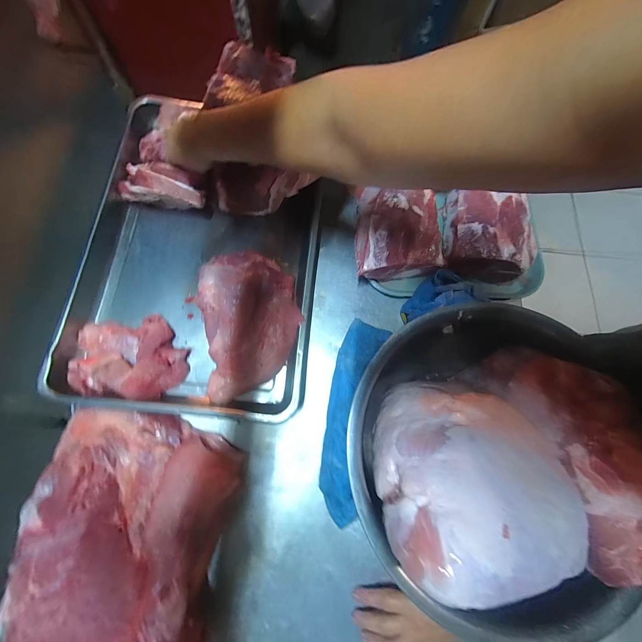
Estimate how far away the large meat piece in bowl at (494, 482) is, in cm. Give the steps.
Edge pixels: (477, 392), (477, 609)
Real size ≈ 24.6 cm
Size in pixels = 609 - 392 = 217 px
Focal length ≈ 280 px
Depth = focal length * real size / size in pixels = 280 * 24.6 / 217 = 31.7 cm
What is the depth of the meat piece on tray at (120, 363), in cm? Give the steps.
Edge pixels: (67, 364), (189, 364)
Real size ≈ 19.8 cm
Size in pixels = 189 - 67 = 122 px
Depth = focal length * real size / size in pixels = 280 * 19.8 / 122 = 45.4 cm
